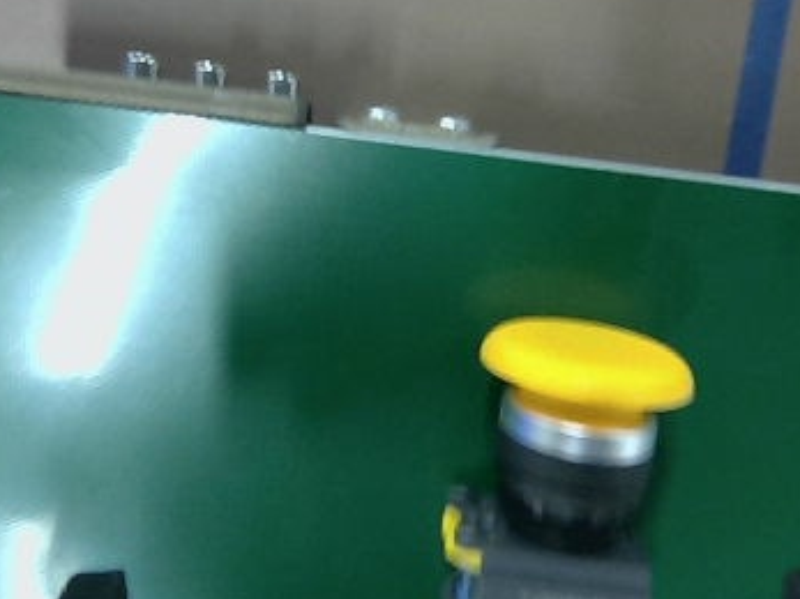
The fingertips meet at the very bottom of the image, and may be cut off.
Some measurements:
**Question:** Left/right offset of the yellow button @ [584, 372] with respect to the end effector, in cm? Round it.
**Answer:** 3 centimetres right to line up with the yellow button @ [584, 372].

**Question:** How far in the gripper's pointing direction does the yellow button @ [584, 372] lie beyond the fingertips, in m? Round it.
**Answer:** About 0.05 metres.

